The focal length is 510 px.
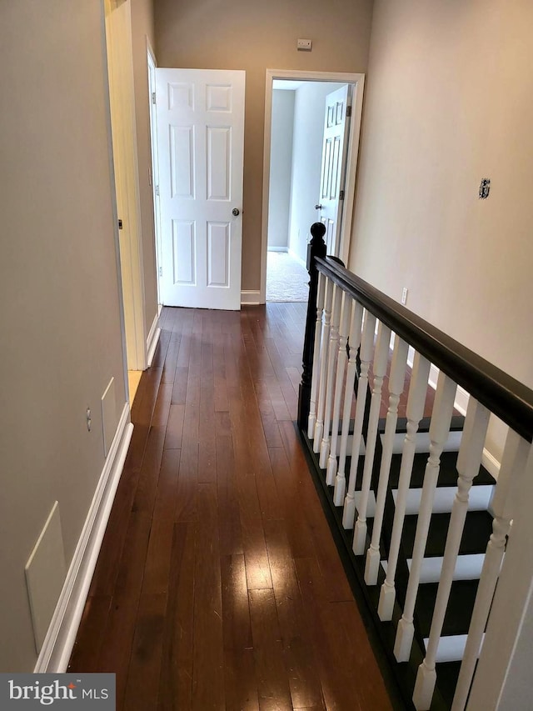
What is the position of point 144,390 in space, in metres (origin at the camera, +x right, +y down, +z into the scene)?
(-0.74, 0.21, 3.10)

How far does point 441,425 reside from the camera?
1.09m

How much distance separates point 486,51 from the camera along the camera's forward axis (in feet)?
8.61

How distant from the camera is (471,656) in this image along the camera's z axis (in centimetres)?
103

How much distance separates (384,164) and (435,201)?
1092 millimetres

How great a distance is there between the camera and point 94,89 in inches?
73.2

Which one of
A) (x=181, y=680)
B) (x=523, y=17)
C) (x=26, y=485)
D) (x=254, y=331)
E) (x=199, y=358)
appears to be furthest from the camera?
(x=254, y=331)

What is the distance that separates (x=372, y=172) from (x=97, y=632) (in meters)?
4.03

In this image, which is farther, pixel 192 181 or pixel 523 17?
pixel 192 181

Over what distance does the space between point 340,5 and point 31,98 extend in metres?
4.17

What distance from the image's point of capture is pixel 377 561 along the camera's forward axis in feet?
5.25

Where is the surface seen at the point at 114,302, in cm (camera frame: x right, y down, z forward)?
(-67, -24, 226)

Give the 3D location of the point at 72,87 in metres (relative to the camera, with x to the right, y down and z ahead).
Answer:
(-0.60, -0.83, 1.58)

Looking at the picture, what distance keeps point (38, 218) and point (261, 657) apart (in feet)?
4.34

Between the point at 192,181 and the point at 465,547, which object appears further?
the point at 192,181

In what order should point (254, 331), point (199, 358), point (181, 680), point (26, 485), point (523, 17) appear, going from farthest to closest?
point (254, 331) → point (199, 358) → point (523, 17) → point (181, 680) → point (26, 485)

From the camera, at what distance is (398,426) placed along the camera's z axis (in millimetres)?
2363

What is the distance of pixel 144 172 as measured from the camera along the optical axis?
11.5ft

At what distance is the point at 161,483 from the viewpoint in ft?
7.25

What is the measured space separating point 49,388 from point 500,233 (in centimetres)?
218

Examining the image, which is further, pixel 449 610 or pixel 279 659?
pixel 449 610

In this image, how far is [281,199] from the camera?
8500 mm

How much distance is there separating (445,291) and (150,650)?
247 centimetres
